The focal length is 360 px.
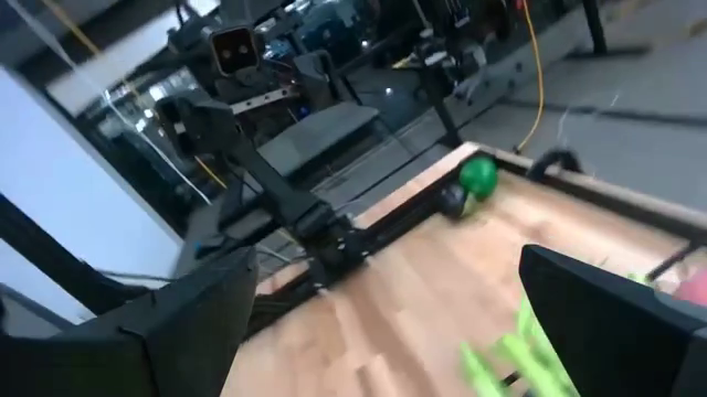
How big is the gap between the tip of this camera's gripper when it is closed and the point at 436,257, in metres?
0.50

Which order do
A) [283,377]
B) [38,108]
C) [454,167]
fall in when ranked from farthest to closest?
[38,108], [454,167], [283,377]

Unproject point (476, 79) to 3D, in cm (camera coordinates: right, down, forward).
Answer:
(111.0, -113.8, 342.1)

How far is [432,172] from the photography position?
0.82 meters

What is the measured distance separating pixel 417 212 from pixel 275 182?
0.28 m

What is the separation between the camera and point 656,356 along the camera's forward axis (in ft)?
0.21

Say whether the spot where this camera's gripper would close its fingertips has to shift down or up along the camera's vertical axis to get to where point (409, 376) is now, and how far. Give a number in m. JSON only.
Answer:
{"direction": "down", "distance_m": 0.200}

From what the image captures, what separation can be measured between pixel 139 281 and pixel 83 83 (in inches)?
123.92

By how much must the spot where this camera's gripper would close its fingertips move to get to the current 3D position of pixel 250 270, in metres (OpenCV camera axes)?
(-0.041, 0.002, -0.009)

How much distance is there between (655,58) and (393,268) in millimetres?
2769

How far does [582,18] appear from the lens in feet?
11.88

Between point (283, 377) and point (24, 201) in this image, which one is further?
point (24, 201)

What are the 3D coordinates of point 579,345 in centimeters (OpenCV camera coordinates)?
(5.1, 3.4, 8.2)

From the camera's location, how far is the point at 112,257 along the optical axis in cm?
276.5

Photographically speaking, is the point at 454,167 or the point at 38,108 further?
the point at 38,108

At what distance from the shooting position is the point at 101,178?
2.99m

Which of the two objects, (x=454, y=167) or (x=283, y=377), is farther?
(x=454, y=167)

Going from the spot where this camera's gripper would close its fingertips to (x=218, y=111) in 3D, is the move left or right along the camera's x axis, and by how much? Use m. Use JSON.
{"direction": "left", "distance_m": 0.150}

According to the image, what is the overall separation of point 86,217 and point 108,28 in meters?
1.52

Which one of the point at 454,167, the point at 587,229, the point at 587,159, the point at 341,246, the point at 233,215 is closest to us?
the point at 587,229

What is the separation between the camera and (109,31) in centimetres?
283.4

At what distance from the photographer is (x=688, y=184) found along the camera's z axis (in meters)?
1.46

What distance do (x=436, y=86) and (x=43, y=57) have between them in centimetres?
305.9

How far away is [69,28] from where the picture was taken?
274.6 centimetres

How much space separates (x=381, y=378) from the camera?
1.494 ft

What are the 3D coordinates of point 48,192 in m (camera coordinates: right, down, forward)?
(-2.287, -0.045, 2.588)

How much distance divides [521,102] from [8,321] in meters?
3.38
